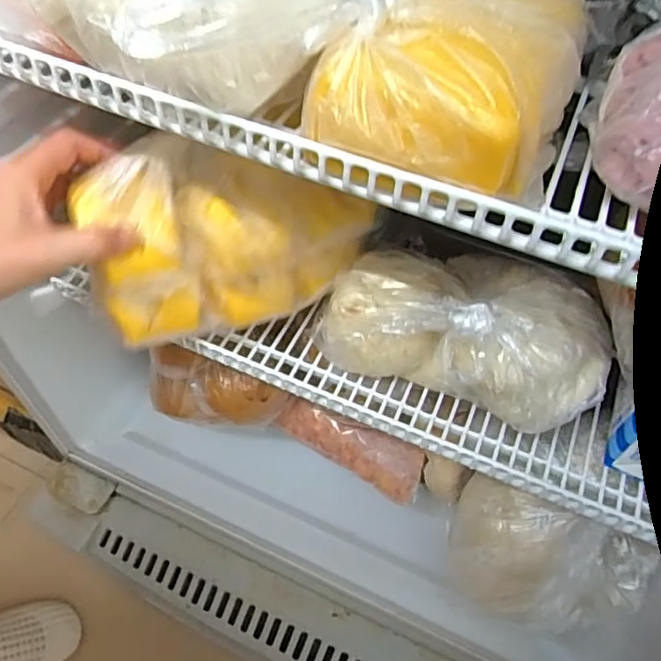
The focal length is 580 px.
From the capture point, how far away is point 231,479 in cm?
62.3

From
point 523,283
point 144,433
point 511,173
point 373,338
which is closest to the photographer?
point 511,173

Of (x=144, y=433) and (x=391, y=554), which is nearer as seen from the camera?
(x=391, y=554)

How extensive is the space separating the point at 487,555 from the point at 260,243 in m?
0.32

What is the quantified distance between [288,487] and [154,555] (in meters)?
0.17

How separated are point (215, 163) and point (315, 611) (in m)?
0.46

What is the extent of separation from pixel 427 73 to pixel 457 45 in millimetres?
16

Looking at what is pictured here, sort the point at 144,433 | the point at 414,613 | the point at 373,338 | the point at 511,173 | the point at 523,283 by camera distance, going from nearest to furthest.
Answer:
the point at 511,173
the point at 523,283
the point at 373,338
the point at 414,613
the point at 144,433

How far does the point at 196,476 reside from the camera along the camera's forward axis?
623mm

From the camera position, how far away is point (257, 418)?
52.0cm

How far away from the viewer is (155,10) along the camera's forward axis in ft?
0.71

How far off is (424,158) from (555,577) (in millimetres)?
326

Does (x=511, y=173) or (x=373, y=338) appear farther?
(x=373, y=338)

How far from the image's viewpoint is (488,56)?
0.22 m

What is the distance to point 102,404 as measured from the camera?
644 millimetres

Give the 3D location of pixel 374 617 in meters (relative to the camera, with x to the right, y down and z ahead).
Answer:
(0.045, 0.288, 0.580)

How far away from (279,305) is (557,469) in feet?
0.72

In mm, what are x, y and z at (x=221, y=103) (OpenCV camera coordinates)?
(-48, -101, 258)

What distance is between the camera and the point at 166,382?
1.701 ft

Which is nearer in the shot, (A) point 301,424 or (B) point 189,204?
(B) point 189,204

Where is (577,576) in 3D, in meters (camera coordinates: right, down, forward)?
(0.176, 0.176, 0.414)

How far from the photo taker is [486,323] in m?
0.34

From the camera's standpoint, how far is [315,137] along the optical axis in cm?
24.5
